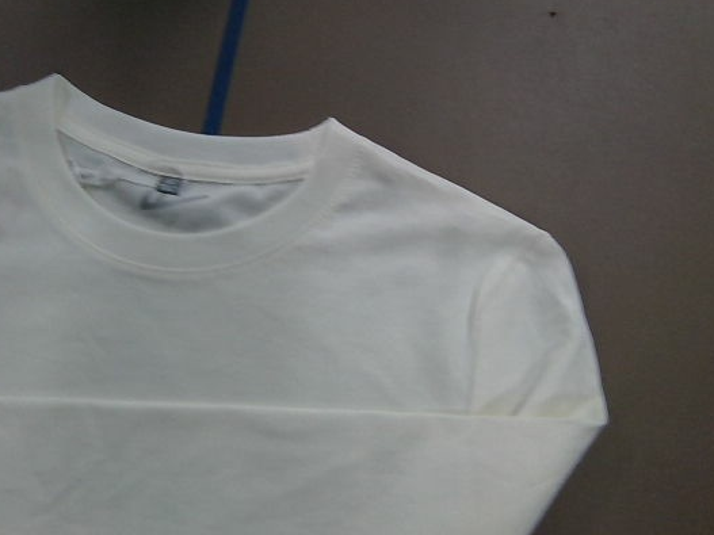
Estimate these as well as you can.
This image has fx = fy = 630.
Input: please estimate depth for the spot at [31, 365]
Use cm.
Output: 33.7 cm.
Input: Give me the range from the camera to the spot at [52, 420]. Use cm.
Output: 32.7 cm.
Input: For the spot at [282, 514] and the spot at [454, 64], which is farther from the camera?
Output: The spot at [454, 64].
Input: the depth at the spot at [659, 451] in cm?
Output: 34.9 cm.
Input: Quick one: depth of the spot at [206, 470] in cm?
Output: 32.5 cm.
